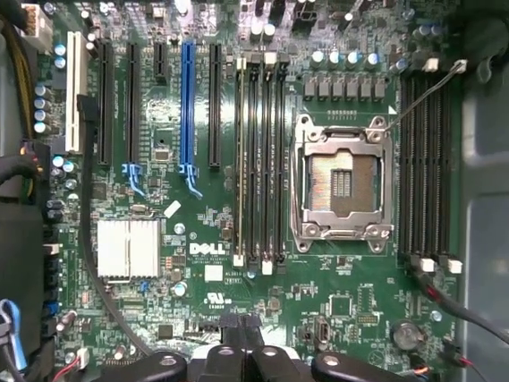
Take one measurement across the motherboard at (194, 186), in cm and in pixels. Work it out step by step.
Real size: about 31.0 cm
Edges: (50, 186), (458, 186)
Size in the image = 458 - 50 = 408 px
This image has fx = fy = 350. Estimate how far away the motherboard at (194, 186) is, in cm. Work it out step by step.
Depth = focal length * real size / size in the image = 350 * 31.0 / 408 = 26.6 cm
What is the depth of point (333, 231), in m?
0.261
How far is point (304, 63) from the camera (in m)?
0.265
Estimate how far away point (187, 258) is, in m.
0.266
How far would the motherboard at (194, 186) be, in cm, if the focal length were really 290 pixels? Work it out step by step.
Depth = focal length * real size / size in the image = 290 * 31.0 / 408 = 22.0 cm
